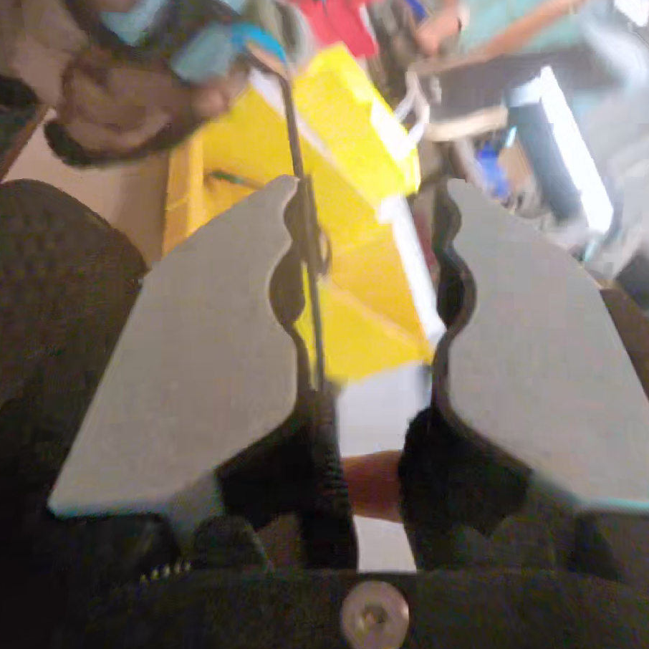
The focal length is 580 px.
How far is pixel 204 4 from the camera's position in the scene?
21.2cm

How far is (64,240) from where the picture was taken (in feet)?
1.260

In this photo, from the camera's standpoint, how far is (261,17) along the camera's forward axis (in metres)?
0.169

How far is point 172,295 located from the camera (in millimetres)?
94

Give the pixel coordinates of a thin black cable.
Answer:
(318, 317)

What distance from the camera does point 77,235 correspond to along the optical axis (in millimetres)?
394

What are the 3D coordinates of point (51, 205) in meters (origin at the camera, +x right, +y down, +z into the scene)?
(-0.178, -0.085, 0.385)

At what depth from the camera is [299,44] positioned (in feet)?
0.592

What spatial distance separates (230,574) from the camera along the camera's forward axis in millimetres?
59

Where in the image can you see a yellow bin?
[355, 152]

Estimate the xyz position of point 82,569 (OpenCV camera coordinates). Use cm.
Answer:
(-2.3, 2.2, 6.4)

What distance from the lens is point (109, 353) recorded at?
3.38 inches
